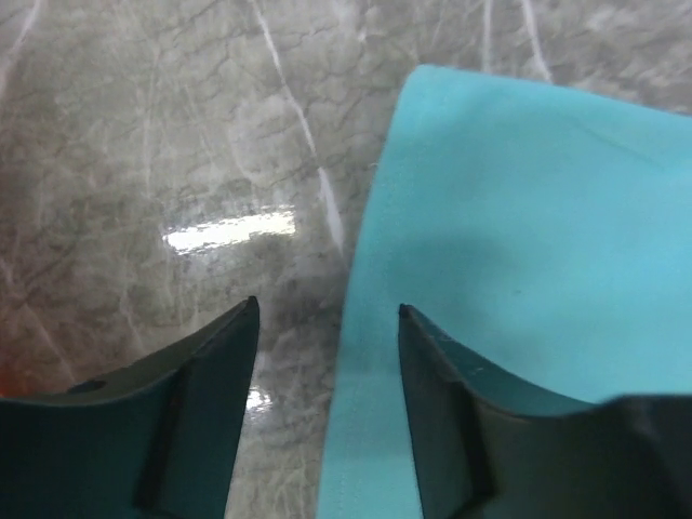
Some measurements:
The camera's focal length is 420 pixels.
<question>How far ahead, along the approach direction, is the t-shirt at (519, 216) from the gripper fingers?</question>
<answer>Approximately 1.5 inches.</answer>
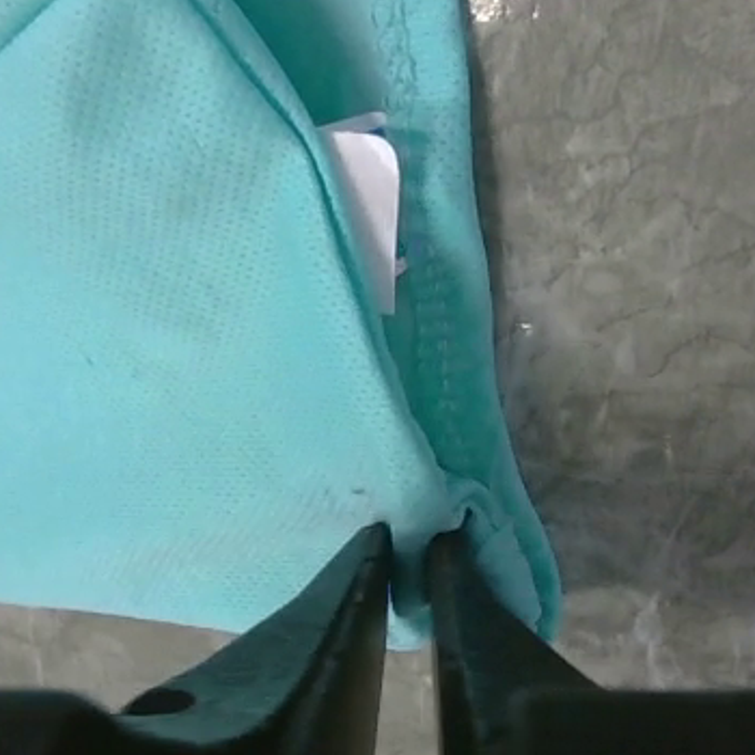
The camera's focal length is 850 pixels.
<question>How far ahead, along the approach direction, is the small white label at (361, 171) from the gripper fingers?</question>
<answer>Approximately 1.2 inches.</answer>
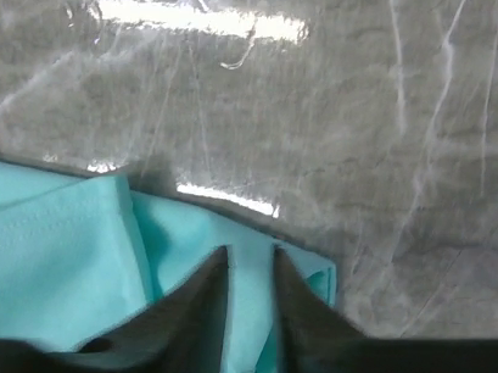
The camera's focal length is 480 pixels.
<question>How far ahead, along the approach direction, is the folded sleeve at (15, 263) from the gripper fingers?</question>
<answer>Approximately 1.1 inches.</answer>
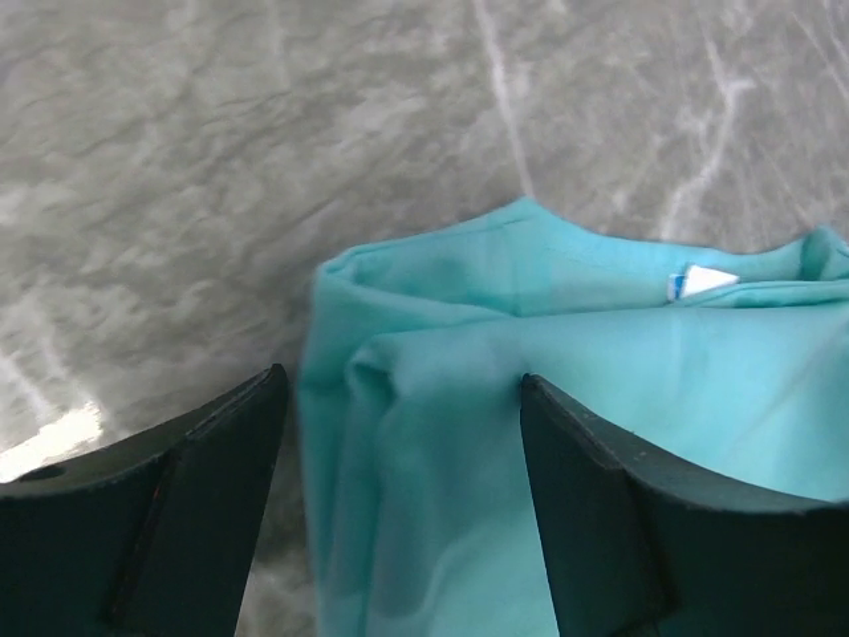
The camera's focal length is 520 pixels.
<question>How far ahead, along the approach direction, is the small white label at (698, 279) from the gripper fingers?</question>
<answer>Approximately 2.7 inches.</answer>
